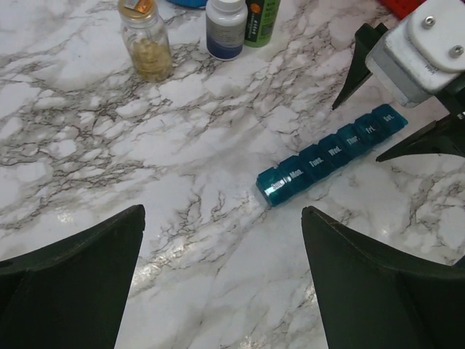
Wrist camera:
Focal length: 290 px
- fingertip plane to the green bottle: 0.30 m.
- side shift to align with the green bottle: 0.04 m right.
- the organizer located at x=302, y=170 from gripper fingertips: 0.19 m.
